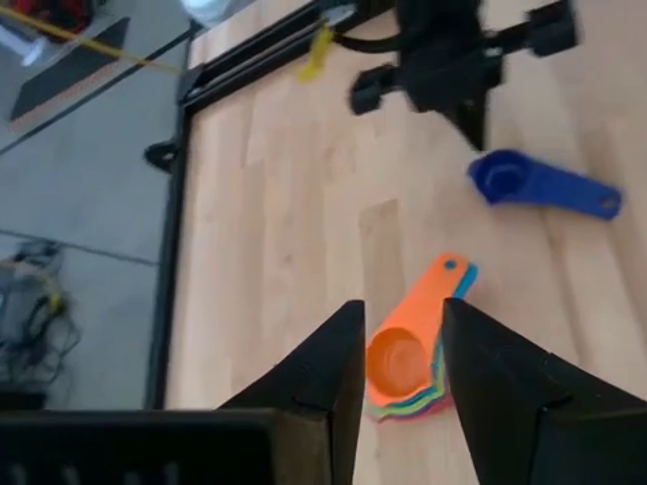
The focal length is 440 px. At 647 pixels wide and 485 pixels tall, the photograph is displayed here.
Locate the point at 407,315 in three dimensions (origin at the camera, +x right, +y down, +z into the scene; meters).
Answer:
(0.069, 0.060, 0.350)

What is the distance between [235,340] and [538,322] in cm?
35.0

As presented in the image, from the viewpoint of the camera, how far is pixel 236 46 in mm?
721

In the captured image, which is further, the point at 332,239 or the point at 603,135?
the point at 332,239

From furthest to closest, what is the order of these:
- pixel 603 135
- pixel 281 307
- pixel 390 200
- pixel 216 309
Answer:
pixel 216 309
pixel 281 307
pixel 390 200
pixel 603 135

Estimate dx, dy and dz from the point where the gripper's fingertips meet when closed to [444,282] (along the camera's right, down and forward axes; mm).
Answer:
(78, 13, 241)

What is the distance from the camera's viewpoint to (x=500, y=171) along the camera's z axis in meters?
0.38

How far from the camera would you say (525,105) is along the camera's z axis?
0.42m

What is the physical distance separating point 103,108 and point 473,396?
3.61 m

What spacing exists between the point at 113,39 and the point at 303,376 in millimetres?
4083

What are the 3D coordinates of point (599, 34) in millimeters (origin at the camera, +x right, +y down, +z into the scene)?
(272, -206, 405)

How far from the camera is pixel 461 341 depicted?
84 mm

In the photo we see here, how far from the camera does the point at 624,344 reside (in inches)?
12.27

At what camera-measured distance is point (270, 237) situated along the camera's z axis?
0.57 metres

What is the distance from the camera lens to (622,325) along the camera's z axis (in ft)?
1.04

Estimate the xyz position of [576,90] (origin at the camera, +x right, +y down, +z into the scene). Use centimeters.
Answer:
(24.5, -14.7, 40.0)

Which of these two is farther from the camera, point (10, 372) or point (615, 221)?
point (10, 372)

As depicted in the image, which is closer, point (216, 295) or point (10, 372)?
point (216, 295)

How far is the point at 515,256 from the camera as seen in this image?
382 mm

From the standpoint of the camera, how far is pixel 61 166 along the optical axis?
3251mm

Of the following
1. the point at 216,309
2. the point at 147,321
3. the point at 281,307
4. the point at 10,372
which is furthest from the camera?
the point at 10,372

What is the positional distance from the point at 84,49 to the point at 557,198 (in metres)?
4.27

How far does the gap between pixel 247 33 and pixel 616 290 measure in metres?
0.68

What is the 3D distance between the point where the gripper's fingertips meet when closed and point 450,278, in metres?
0.25

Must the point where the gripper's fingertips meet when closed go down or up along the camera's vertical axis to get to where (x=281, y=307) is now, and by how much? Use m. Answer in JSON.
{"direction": "down", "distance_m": 0.057}

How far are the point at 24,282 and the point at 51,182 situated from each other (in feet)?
2.43

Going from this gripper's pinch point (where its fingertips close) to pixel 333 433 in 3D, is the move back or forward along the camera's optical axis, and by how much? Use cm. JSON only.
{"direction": "back", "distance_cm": 4.7}
